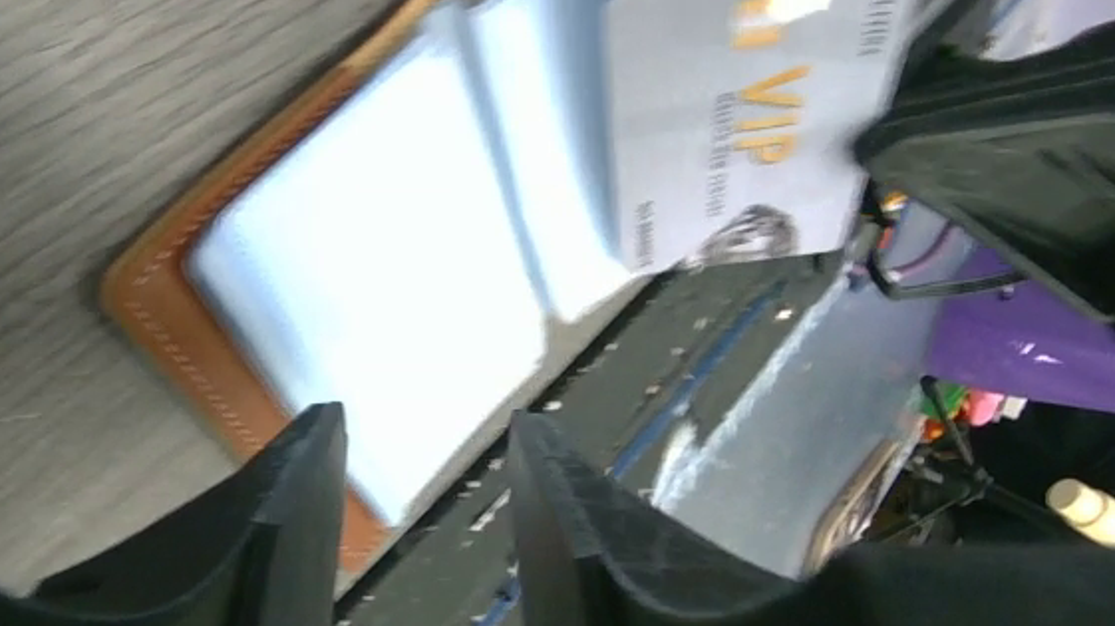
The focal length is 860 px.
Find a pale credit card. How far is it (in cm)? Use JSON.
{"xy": [752, 54], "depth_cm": 15.9}
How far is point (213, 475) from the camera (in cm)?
16.6
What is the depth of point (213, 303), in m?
0.141
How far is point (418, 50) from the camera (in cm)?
15.3
